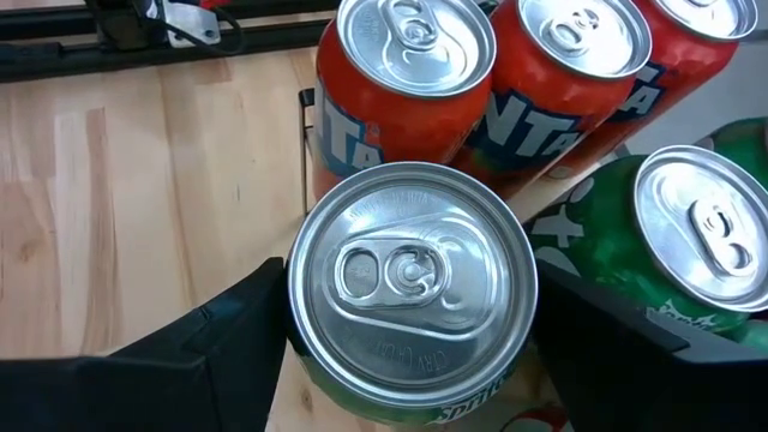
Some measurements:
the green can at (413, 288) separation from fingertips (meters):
0.02
